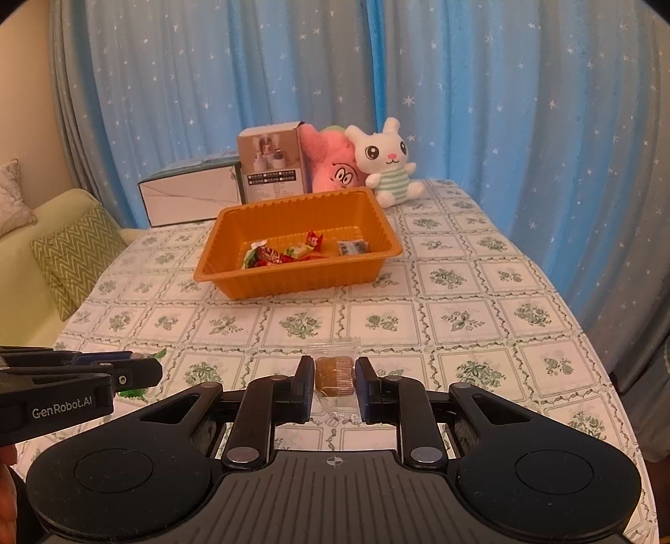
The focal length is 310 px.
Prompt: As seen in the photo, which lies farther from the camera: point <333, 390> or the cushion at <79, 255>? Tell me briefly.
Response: That's the cushion at <79, 255>.

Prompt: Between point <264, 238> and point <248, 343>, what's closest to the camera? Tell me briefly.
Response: It's point <248, 343>.

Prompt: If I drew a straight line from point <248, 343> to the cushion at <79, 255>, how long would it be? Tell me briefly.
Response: Just about 114.1 cm.

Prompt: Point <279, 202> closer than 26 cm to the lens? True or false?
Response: false

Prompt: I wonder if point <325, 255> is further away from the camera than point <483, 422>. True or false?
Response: true

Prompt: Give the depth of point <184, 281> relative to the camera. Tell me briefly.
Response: Somewhere near 48.9 cm.

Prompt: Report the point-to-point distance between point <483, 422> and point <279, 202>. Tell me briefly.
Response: Just about 52.0 cm.

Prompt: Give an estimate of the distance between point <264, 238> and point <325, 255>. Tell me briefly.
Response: 13.3 cm or so.

